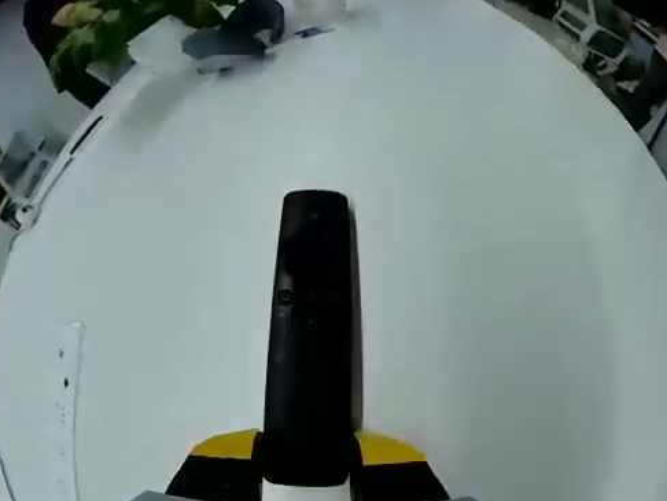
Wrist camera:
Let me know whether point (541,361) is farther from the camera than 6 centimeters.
Yes

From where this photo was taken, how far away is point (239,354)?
About 15.4 centimeters

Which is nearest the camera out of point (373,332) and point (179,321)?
Point (373,332)

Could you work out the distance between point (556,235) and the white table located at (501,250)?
About 4.7 centimeters

